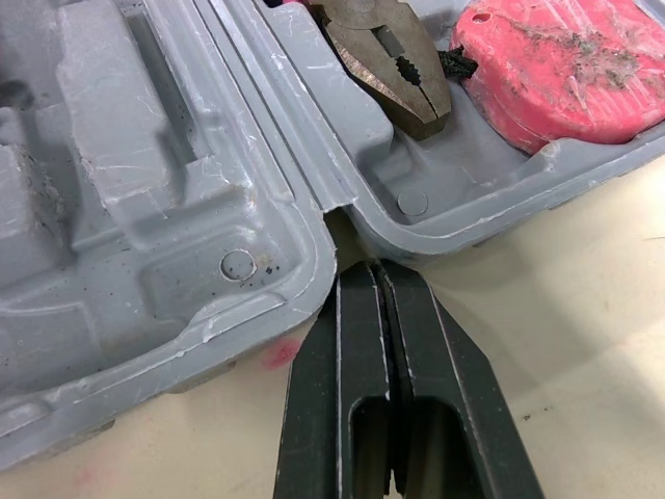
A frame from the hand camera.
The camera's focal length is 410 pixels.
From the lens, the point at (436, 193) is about 0.104 metres away.
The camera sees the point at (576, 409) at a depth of 0.099 metres.
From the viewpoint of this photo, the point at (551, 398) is 0.099 metres away.
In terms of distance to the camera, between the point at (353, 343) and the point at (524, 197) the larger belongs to the point at (524, 197).
